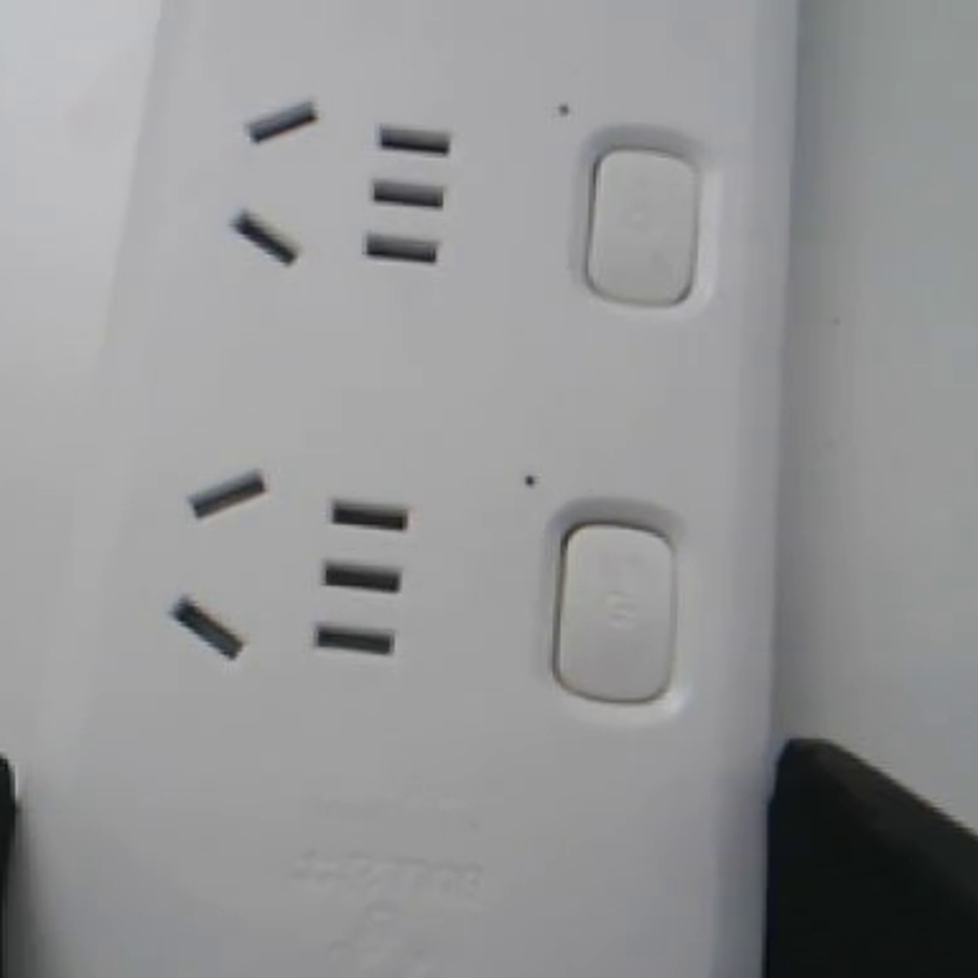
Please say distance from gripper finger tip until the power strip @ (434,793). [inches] My estimate: 0.4 inches.
